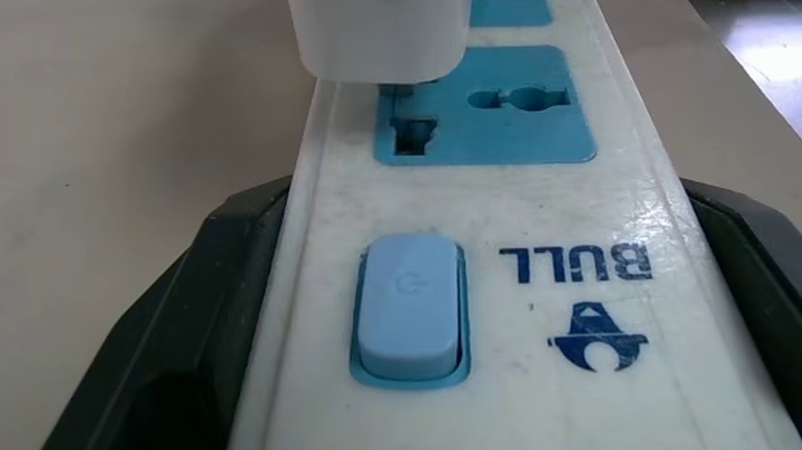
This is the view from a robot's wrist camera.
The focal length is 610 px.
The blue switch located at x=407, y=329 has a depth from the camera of 6.7 centimeters.
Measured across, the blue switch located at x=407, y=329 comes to 1.1 centimeters.
